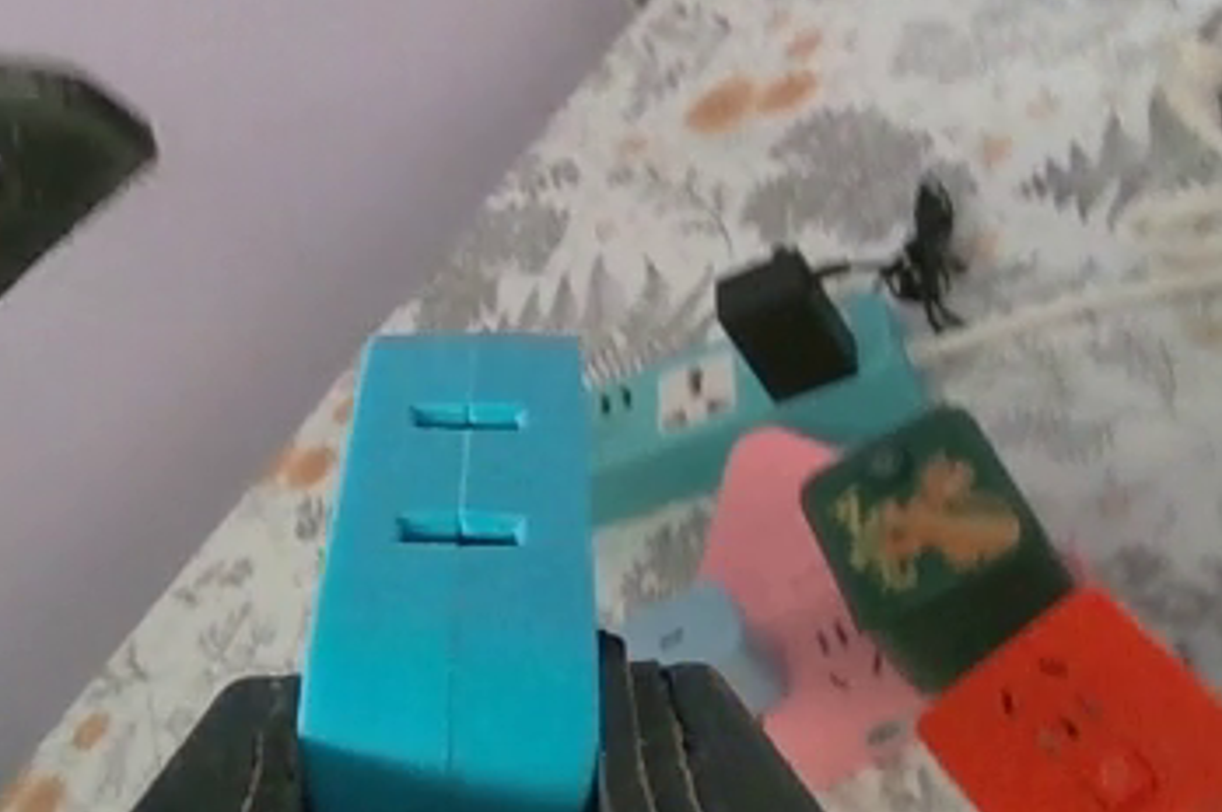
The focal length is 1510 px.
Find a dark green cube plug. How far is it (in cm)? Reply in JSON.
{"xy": [936, 551], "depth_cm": 41.2}
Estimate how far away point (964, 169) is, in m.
0.652
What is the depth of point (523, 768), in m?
0.079
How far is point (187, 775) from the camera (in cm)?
7.6
